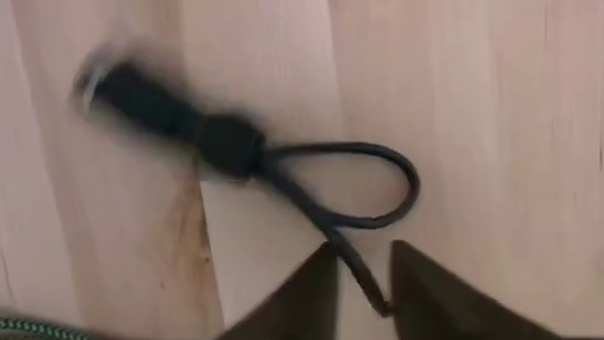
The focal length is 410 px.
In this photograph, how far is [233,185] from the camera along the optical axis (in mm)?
127

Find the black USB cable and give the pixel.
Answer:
(249, 155)

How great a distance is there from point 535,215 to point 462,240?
24 mm

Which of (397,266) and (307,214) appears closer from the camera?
(397,266)

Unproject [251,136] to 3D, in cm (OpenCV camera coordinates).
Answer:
(-1.3, -0.9, 11.3)

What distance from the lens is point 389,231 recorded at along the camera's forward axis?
12.5 centimetres

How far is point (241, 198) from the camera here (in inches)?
5.02

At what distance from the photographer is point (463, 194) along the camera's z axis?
0.12 meters

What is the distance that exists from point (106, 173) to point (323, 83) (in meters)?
0.07

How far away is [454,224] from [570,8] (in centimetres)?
7.3

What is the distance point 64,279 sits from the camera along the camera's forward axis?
5.26 inches

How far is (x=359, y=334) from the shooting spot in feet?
0.42

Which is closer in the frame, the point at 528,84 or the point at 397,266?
the point at 397,266

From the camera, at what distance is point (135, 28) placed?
0.411 ft

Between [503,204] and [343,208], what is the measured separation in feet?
0.17

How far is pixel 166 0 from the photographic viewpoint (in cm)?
12.4

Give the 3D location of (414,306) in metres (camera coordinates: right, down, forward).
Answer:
(0.023, 0.028, 0.081)
